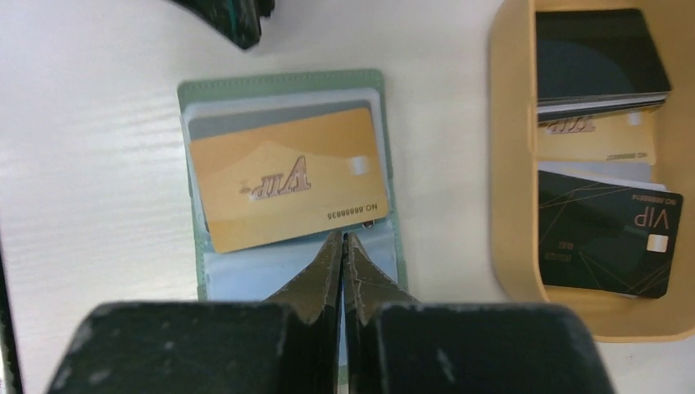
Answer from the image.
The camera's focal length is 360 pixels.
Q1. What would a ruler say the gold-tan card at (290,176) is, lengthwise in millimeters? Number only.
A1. 86

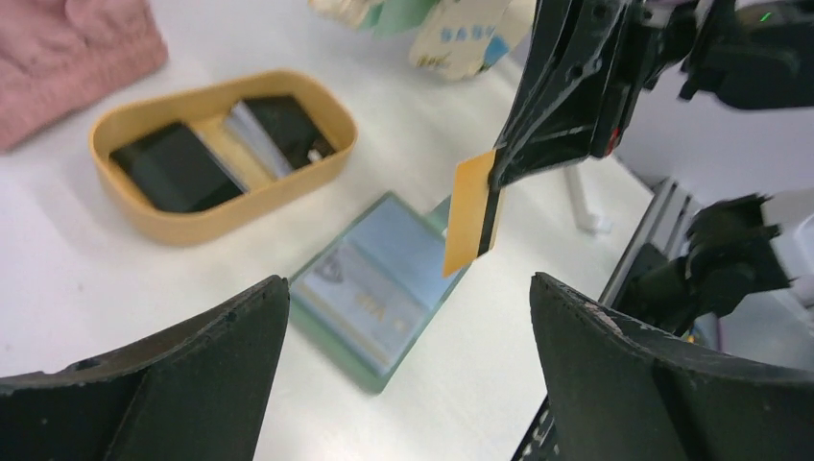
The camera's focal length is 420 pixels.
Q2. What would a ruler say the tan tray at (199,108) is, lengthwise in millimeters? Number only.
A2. 190

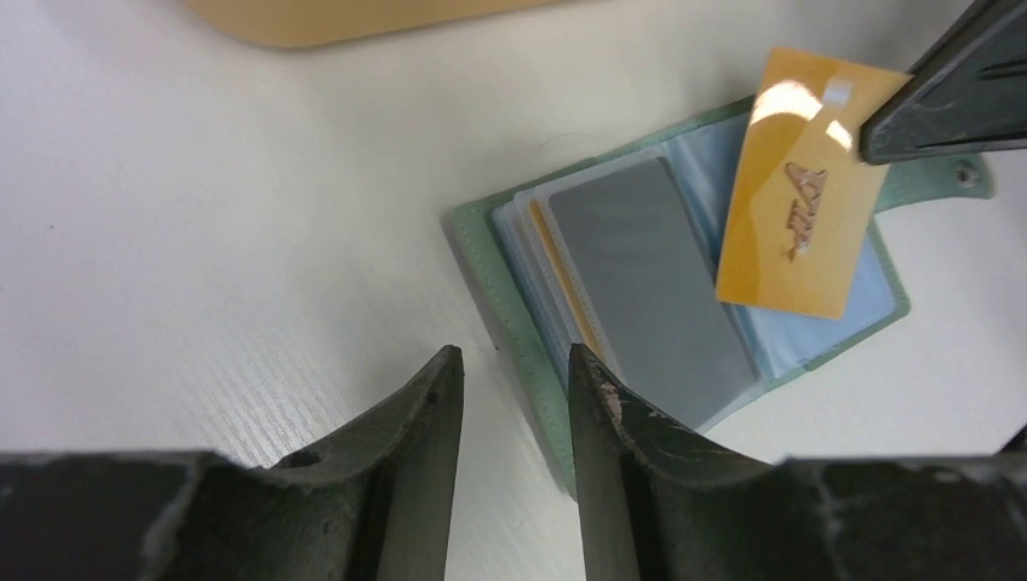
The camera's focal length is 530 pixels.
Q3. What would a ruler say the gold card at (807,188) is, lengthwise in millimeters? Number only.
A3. 84

